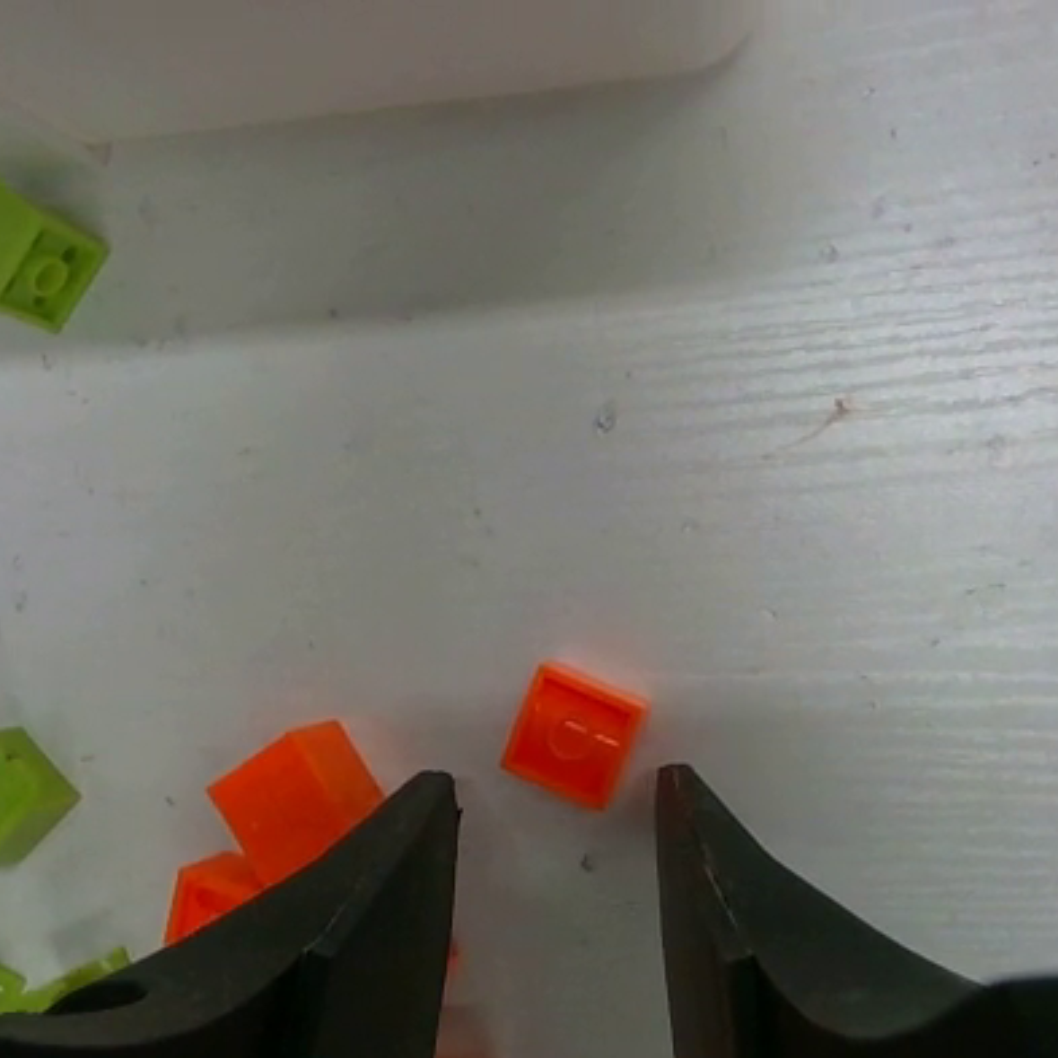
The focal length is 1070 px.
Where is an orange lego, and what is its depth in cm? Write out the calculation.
Pixel: (577, 725)
Edges: (519, 712), (626, 756)
Size in the image = √((626 - 519)² + (756 - 712)²) = 116 px
Physical size ≈ 1.6 cm
Depth = focal length × physical size / size in the image = 1070 × 1.6 / 116 = 14.8 cm
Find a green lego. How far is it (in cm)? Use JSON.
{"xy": [14, 257], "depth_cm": 15.1}
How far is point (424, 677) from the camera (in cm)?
15.8
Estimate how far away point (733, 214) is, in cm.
14.6
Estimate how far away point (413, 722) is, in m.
0.16
